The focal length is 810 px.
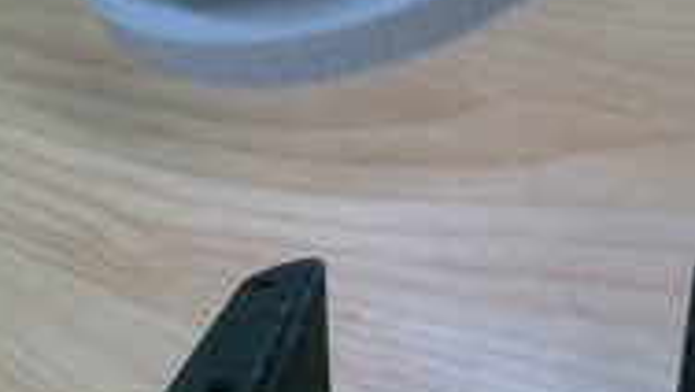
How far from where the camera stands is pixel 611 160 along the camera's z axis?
0.177 meters

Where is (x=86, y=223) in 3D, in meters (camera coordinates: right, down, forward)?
(-0.065, 0.008, 0.211)

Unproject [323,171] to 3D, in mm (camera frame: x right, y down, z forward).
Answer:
(-5, -6, 200)

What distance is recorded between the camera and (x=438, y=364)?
155 mm

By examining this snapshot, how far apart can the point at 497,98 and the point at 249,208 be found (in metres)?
0.067

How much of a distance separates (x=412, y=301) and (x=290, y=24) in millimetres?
90

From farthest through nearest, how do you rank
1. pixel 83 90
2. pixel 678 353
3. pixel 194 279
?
pixel 83 90 > pixel 194 279 > pixel 678 353

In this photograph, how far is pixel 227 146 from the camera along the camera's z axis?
217mm

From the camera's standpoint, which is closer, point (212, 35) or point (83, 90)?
point (212, 35)

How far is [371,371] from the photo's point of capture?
6.21 inches

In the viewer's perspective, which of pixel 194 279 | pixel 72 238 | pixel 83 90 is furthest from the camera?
pixel 83 90

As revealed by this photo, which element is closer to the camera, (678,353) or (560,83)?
(678,353)

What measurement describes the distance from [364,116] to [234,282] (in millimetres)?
56

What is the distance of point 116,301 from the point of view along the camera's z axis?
0.624ft

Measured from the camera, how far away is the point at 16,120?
0.251 metres

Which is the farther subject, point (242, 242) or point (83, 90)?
point (83, 90)

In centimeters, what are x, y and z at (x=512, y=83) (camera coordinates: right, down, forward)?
(4.2, -2.8, 20.4)

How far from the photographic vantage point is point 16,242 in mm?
214

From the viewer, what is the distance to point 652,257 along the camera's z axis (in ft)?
0.516

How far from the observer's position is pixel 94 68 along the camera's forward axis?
0.258 metres

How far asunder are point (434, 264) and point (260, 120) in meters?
0.073

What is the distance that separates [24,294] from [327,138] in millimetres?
82

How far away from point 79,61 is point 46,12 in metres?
0.037
